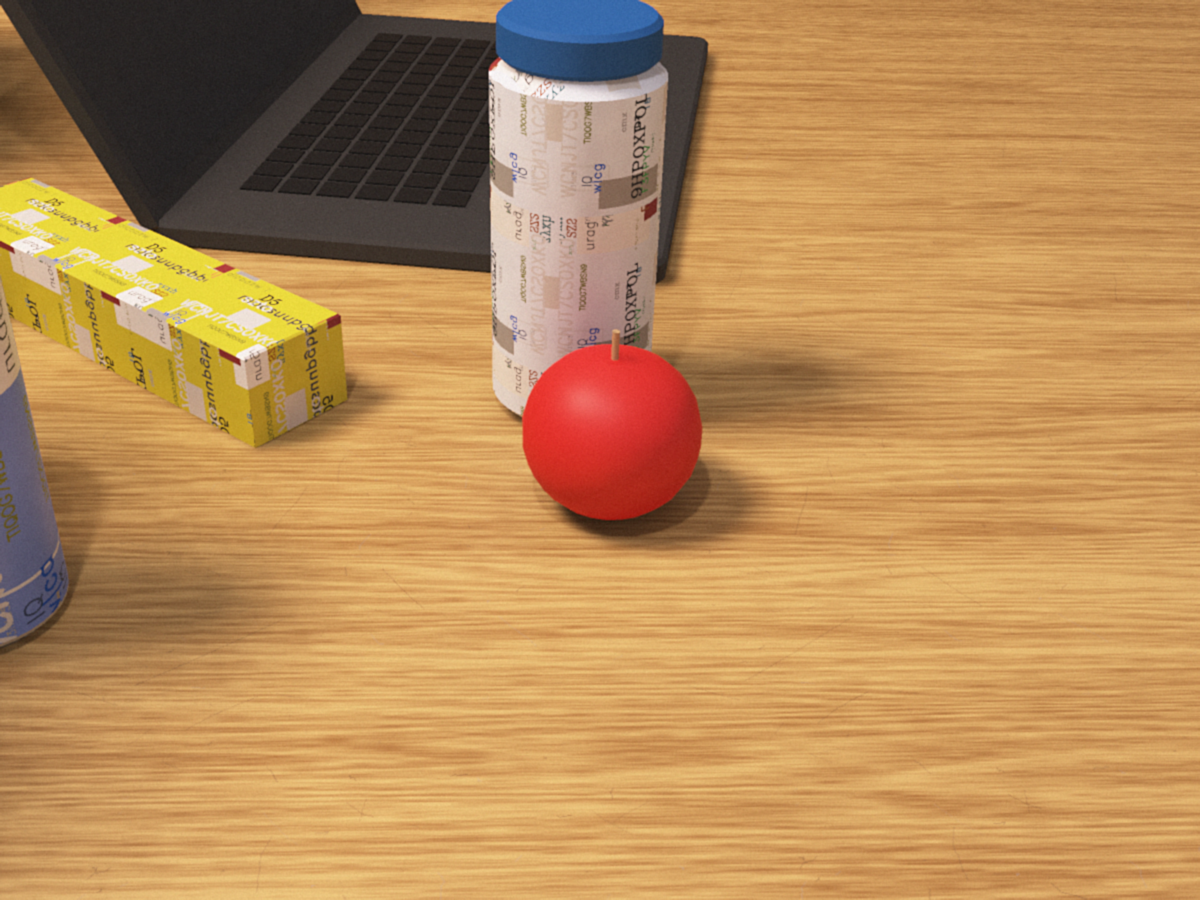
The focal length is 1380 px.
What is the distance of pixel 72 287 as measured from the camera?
533 mm

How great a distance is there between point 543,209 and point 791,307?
0.585ft

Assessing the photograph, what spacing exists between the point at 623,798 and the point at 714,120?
53.0cm

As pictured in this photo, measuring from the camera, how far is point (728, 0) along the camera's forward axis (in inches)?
40.44

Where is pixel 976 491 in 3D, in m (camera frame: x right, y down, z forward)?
(0.134, 0.015, 0.492)

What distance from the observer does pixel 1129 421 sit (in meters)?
0.536

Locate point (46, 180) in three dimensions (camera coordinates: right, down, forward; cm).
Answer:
(-28.1, -13.7, 70.0)

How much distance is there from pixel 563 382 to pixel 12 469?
16.6cm

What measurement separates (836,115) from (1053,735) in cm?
51.4

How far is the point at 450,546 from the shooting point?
45.5 centimetres

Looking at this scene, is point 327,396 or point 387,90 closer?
point 327,396

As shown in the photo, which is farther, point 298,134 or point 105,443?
point 298,134

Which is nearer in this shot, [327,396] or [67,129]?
[327,396]

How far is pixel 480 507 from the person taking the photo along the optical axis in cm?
47.4

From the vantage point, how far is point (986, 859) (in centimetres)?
35.2

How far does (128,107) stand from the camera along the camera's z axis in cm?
63.7

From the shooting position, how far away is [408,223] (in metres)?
0.641

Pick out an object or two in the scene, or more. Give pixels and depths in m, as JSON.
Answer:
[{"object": "laptop", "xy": [304, 123], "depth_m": 0.747}, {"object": "box", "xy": [168, 315], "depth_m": 0.503}]
